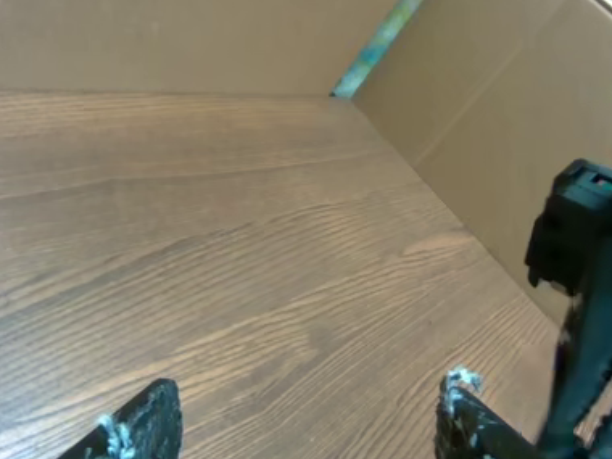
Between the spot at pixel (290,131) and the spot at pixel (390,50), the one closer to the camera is the spot at pixel (290,131).
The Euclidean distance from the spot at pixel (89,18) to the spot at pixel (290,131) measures 0.39 m.
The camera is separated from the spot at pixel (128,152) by 0.66 m.
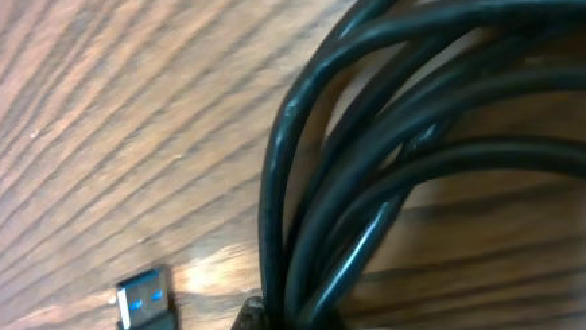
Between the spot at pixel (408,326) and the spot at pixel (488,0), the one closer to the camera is the spot at pixel (488,0).
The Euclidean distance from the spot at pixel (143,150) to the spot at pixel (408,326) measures 0.08 m.
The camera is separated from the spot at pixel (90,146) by 0.13 m.
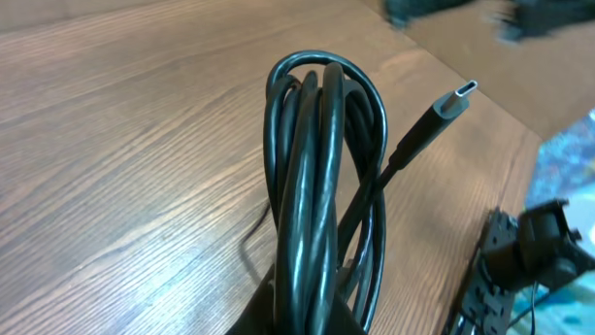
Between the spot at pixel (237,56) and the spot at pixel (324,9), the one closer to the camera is the spot at pixel (237,56).
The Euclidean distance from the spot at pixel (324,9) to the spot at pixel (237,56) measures 0.37 m.
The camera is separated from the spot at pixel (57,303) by 0.31 m.
